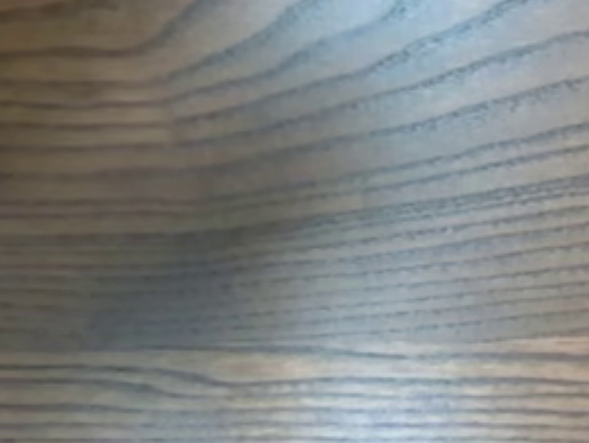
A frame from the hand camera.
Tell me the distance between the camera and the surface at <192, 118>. 22.3 cm
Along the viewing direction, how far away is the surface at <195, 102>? 22.2 cm
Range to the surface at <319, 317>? 24.6 cm
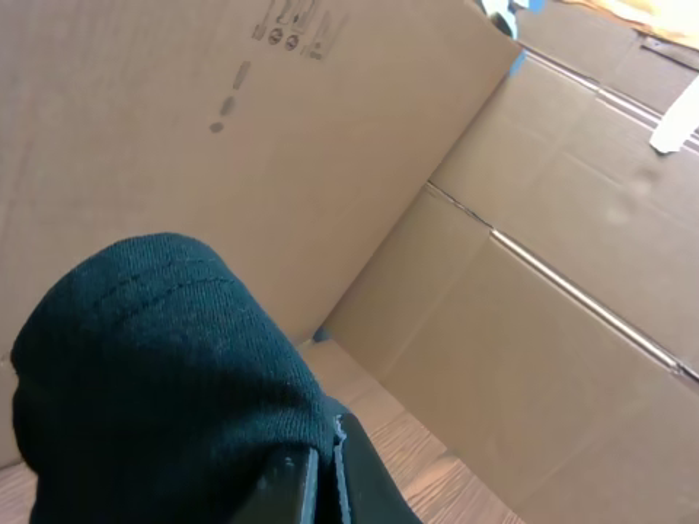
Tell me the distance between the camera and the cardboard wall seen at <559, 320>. 92.8 cm
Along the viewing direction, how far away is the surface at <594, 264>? 88.4 cm
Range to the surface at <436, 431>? 111.0 cm
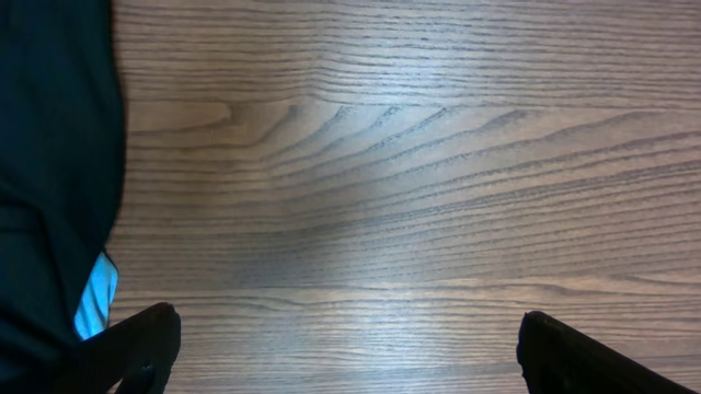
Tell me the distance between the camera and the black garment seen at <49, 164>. 19.4 cm
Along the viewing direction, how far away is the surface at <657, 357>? 28.9 cm
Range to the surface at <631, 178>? 24.8 cm
